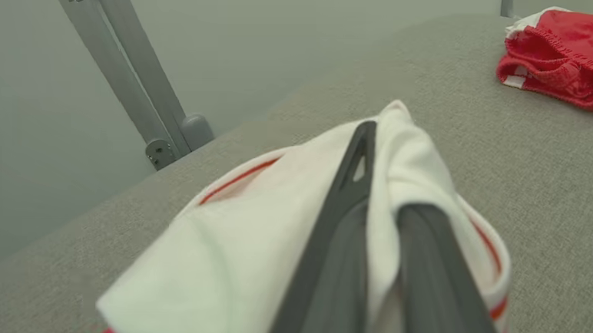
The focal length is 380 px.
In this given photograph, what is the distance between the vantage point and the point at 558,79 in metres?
0.284

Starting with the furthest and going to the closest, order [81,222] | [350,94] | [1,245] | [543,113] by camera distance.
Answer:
[1,245] > [350,94] > [81,222] > [543,113]

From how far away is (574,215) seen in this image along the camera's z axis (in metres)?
0.222

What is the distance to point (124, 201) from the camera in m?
0.344

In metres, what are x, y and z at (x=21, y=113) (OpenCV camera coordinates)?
(-0.352, -0.070, 0.534)

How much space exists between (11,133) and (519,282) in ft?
1.990

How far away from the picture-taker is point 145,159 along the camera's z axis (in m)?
0.660

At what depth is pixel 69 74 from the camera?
1.773 feet

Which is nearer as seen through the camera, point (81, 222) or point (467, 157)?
point (467, 157)

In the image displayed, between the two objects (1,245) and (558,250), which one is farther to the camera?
(1,245)

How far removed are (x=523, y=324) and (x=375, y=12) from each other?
2.360 feet

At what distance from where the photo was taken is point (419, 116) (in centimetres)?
33.0

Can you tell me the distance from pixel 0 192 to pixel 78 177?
0.090 m

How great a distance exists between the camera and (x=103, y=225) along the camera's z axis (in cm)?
32.5

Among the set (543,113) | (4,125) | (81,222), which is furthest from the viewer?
(4,125)

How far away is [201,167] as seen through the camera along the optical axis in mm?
352

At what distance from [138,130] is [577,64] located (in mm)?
602

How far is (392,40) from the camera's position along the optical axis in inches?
18.74

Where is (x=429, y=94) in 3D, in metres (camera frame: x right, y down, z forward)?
(0.131, -0.070, 0.351)

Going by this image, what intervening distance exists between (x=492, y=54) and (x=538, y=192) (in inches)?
8.46

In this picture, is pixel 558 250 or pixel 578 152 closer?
pixel 558 250

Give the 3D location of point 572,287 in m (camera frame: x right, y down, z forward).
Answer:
(0.153, 0.069, 0.194)

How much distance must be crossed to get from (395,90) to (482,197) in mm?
163
